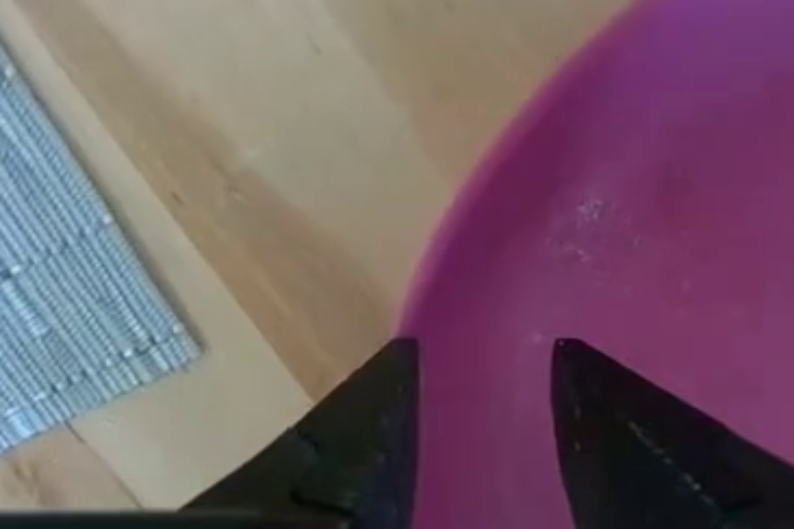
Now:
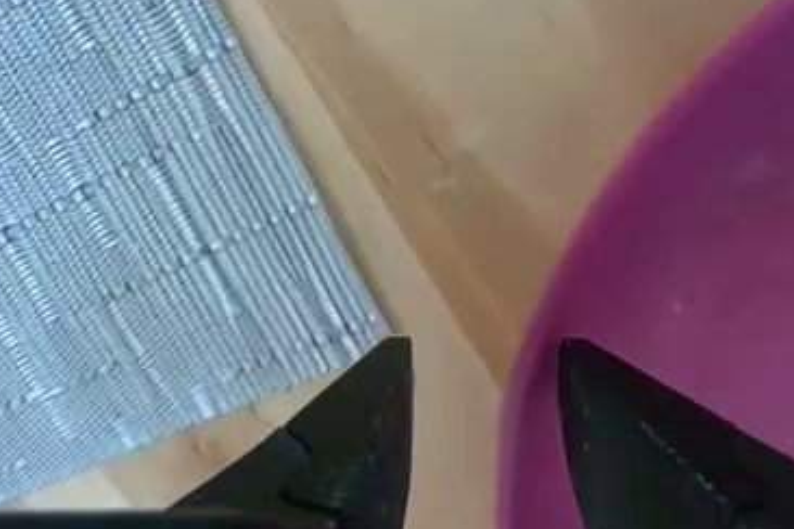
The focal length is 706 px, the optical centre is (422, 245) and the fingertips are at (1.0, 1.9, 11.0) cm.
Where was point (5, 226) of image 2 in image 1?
out of view
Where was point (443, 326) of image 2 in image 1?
[249, 336]
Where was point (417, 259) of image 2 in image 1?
[213, 271]
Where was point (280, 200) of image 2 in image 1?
[75, 221]
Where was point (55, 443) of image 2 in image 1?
out of view
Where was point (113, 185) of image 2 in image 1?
out of view
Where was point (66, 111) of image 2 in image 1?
out of view
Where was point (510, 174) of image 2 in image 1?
[292, 189]
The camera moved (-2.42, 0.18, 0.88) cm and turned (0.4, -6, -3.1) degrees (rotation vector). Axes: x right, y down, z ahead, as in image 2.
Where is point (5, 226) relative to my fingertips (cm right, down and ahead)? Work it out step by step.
In image 1: out of view, so can't triangulate
Depth by eye ≈ 13.4 cm
Right of the camera = (x − centre x) × depth / focal length = (5 − 422) × 13.4 / 706 = -7.9 cm
Down from the camera = (y − centre y) × depth / focal length = (226 − 245) × 13.4 / 706 = -0.4 cm
Offset = (right, down, depth) − fingertips = (-7.9, -0.4, 13.4) − (1.0, 1.9, 11.0) = (-8.9, -2.3, 2.4) cm
Would closing now pinch that exact spot? no
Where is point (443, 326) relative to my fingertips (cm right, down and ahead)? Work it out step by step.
In image 1: (249, 336)
Lens distortion: small
Corrected for the turn = (249, 336) rotated by (-0.4, 6, 3.1) degrees = (321, 332)
Parallax in x = 321 − 443 = -122 px
Pixels from centre = 321 − 422 = -101 px
Depth = (focal length × move right − pixels from centre × move ahead) / parallax = (706 × (-2.42) − (-101) × 0.88) / (-122) = (-1708.52 − (-88.88)) / (-122) = -1619.64 / (-122) = 13.3 cm
Right of the camera = (x − centre x) × depth / focal length = (443 − 422) × 13.3 / 706 = 0.4 cm
Down from the camera = (y − centre y) × depth / focal length = (326 − 245) × 13.3 / 706 = 1.5 cm
Offset = (right, down, depth) − fingertips = (0.4, 1.5, 13.3) − (1.0, 1.9, 11.0) = (-0.6, -0.4, 2.3) cm
Would closing now pinch that exact spot? no
